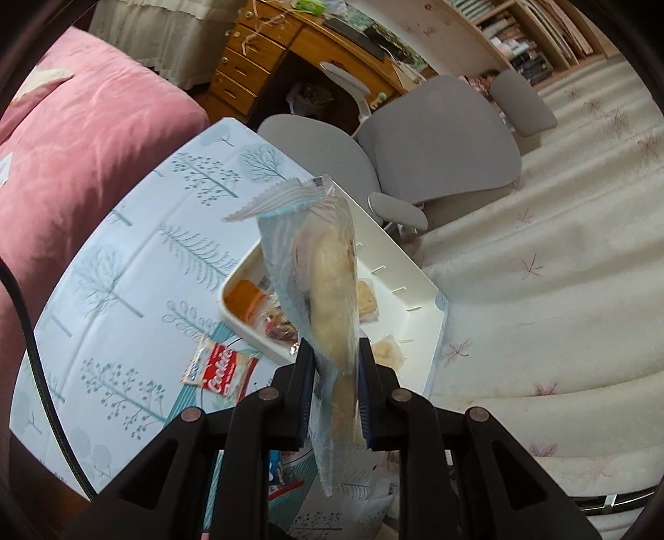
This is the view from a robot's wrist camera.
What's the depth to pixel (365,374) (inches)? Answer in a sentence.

The distance from the camera to pixel (365,374) is 3.5 in.

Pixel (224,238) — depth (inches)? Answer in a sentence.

Seen from the camera, pixel (224,238) lies at a depth of 13.3 in.

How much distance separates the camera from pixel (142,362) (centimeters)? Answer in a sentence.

From where the picture was taken, pixel (142,362) is about 23.4 cm away.

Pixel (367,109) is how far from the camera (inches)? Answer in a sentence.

Pixel (367,109) lies at roughly 31.2 in from the camera.

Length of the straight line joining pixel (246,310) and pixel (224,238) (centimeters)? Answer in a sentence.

The distance separating pixel (246,310) and pixel (224,238) is roughly 11.0 cm.

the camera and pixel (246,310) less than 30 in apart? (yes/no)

Yes.

